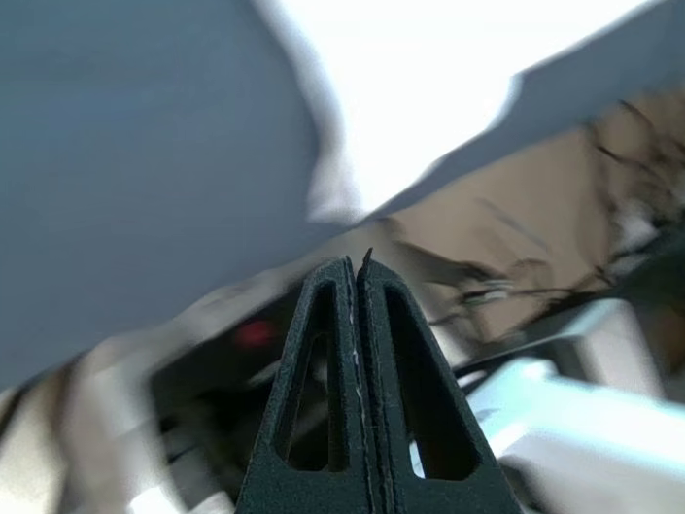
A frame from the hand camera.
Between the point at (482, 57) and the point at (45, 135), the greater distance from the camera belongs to the point at (482, 57).
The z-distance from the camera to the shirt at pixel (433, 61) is 14.8 in.
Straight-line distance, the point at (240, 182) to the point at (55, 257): 3.9 in.
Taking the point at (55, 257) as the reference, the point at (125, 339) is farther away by 1.9 in.
